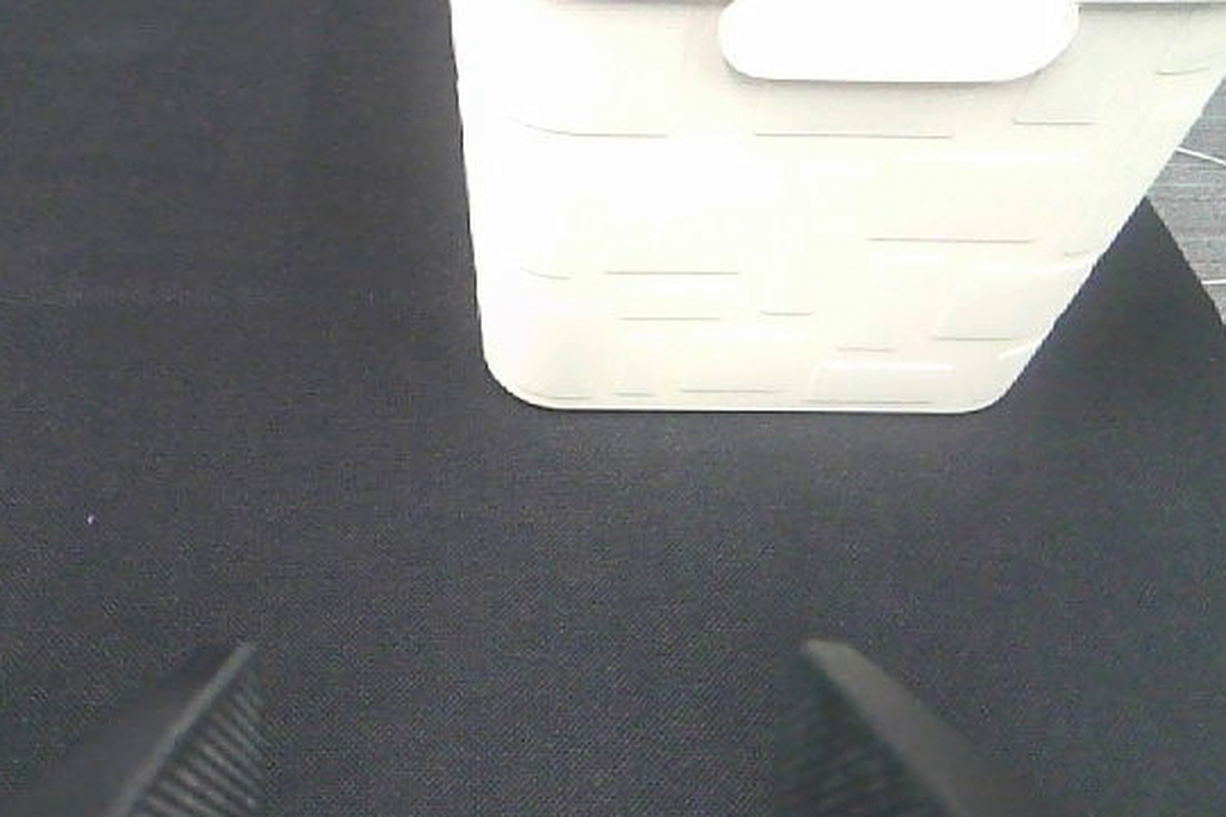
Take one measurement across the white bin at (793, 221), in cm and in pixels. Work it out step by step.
Actual size ≈ 21.3 cm
Edge pixels: (466, 169), (1161, 169)
Apparent size = 1161 − 466 = 695 px
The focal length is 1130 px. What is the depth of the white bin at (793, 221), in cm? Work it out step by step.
Depth = focal length × actual size / apparent size = 1130 × 21.3 / 695 = 34.6 cm
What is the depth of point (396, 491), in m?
0.42
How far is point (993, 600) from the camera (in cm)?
40.0
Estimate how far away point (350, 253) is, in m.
0.50
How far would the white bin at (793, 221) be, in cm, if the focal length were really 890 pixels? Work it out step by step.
Depth = focal length × actual size / apparent size = 890 × 21.3 / 695 = 27.3 cm
